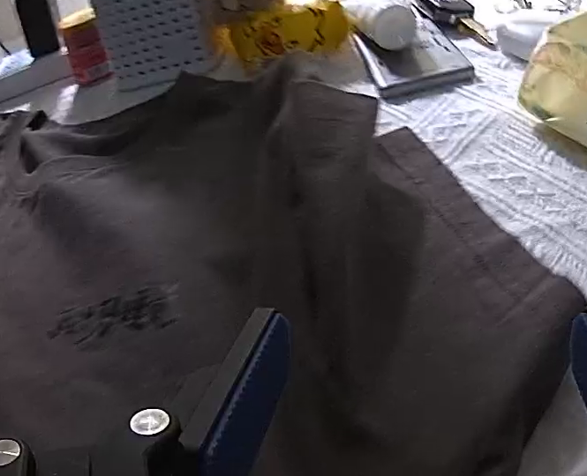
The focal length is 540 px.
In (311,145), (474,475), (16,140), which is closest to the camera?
(474,475)

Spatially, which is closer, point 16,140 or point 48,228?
point 48,228

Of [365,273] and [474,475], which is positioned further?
[365,273]

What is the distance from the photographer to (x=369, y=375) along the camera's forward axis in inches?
6.80

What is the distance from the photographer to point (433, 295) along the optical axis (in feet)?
0.622

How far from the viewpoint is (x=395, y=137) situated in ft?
0.893

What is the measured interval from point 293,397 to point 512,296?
8.3 cm

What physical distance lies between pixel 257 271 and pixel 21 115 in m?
0.316

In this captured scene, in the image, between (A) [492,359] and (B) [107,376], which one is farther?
(B) [107,376]

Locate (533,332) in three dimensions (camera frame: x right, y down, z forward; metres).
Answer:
(0.076, 0.032, 0.162)

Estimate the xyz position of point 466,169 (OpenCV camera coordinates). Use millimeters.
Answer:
(83, -33, 252)

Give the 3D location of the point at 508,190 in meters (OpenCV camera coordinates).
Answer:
(0.097, -0.021, 0.233)

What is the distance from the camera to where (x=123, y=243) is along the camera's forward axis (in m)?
0.252

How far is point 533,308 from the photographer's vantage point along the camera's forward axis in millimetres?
169

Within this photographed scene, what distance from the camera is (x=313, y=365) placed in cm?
17.8

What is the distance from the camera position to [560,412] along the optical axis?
0.496ft

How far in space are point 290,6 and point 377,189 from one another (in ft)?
0.669

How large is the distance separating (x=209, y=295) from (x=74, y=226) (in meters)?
0.108

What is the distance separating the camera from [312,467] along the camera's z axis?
15.3cm

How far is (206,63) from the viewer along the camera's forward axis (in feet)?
1.371

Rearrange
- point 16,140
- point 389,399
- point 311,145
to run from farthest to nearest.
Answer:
point 16,140 > point 311,145 > point 389,399

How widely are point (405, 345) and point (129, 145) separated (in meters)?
0.234

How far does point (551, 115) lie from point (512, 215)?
0.065m
